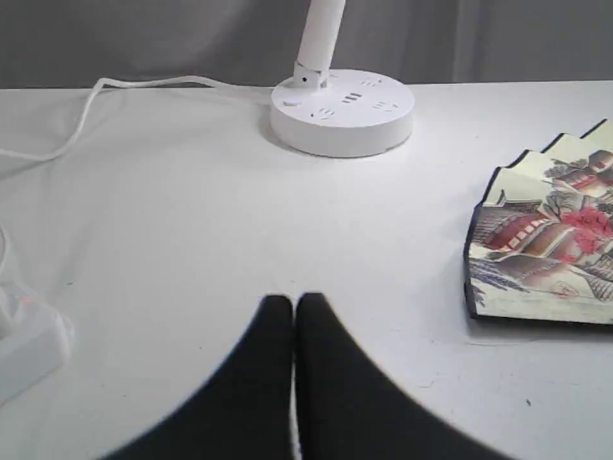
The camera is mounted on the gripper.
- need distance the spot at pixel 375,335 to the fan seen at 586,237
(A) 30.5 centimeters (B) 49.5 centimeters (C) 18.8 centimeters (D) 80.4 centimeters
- (C) 18.8 centimeters
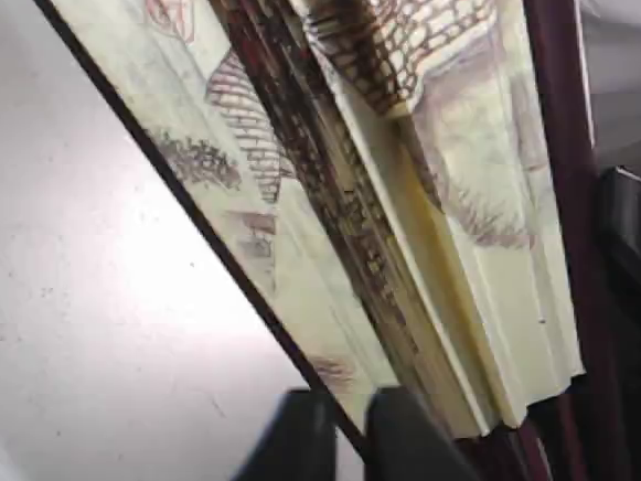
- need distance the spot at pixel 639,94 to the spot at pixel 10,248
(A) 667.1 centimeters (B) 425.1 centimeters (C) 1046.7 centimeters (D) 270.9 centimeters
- (D) 270.9 centimeters
